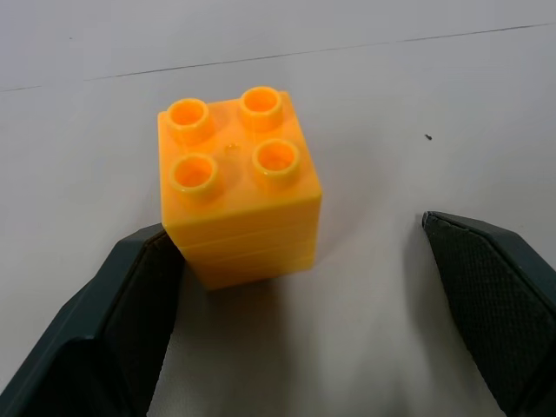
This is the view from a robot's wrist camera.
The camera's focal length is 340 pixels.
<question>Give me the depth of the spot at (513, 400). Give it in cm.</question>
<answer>6.2 cm</answer>
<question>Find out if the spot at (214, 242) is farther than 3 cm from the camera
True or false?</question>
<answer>True</answer>
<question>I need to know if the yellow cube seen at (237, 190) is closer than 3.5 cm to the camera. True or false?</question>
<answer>False</answer>
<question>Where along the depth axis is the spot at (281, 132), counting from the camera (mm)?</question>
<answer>76 mm</answer>
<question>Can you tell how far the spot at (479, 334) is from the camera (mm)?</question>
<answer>71 mm</answer>
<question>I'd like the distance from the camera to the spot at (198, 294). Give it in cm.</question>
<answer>9.2 cm</answer>
